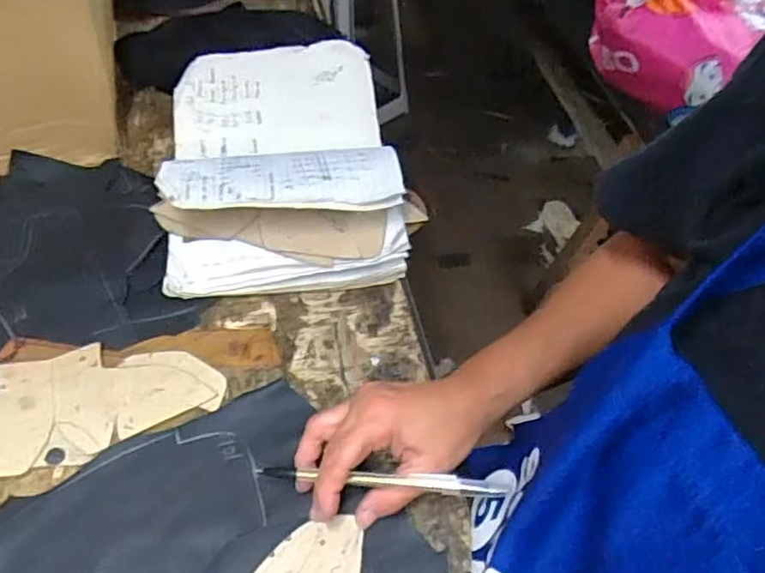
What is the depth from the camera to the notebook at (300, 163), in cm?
58.1
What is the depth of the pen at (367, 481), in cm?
38.2
